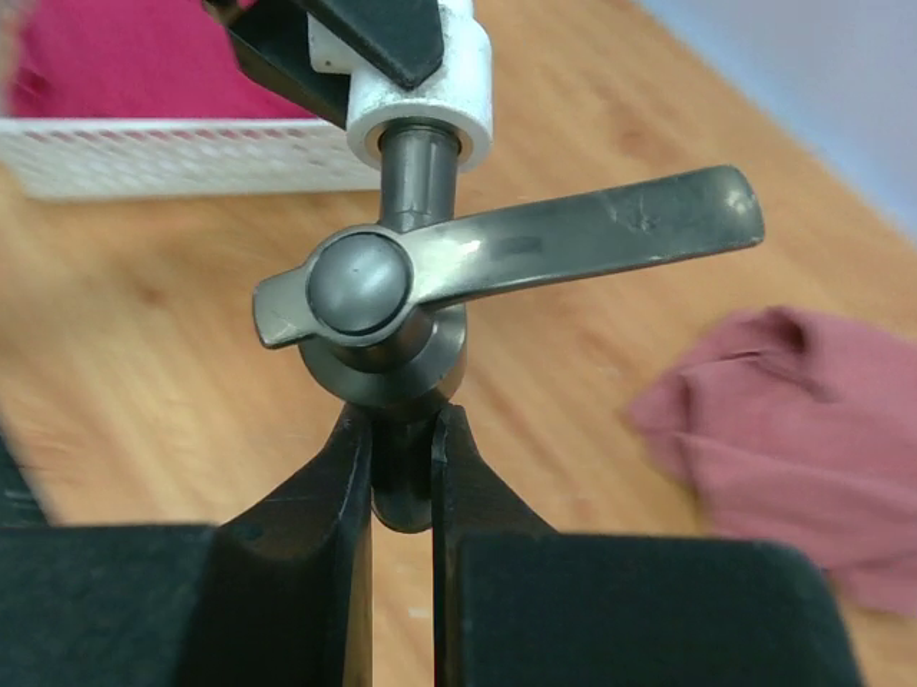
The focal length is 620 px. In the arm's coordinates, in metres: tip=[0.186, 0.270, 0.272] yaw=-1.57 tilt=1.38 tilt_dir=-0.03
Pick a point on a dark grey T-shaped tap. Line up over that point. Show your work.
Dark grey T-shaped tap: at (509, 249)
Where the gripper would land: (412, 421)
Offset right in the image ≈ 0.009 m
Offset up in the image ≈ 0.007 m
Image right, in the arm's axes = (cos(yaw), sin(yaw)) = (cos(-1.57), sin(-1.57)) = (0.001, -1.000)
Image up, in the arm's axes = (-sin(yaw), cos(yaw)) = (1.000, 0.001)
Move = offset right * image right + offset up * image up = 0.009 * (0.001, -1.000) + 0.007 * (1.000, 0.001) = (0.007, -0.009) m
Target = tip + move = (0.186, 0.270) + (0.007, -0.009) = (0.193, 0.261) m
Distance to move = sqrt(0.007^2 + (-0.009)^2) = 0.011 m
Lined up before the move (within 0.02 m)? 0.011 < 0.02, so yes
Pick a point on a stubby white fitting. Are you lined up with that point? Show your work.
Stubby white fitting: at (421, 93)
Where the gripper would land: (412, 421)
Offset right in the image ≈ -0.004 m
Offset up in the image ≈ 0.063 m
Image right, in the arm's axes = (cos(yaw), sin(yaw)) = (cos(-1.57), sin(-1.57)) = (0.001, -1.000)
Image up, in the arm's axes = (-sin(yaw), cos(yaw)) = (1.000, 0.001)
Move = offset right * image right + offset up * image up = -0.004 * (0.001, -1.000) + 0.063 * (1.000, 0.001) = (0.063, 0.004) m
Target = tip + move = (0.186, 0.270) + (0.063, 0.004) = (0.249, 0.274) m
Distance to move = sqrt(0.063^2 + 0.004^2) = 0.063 m
Lined up (within 0.02 m)? 0.063 >= 0.02, so no
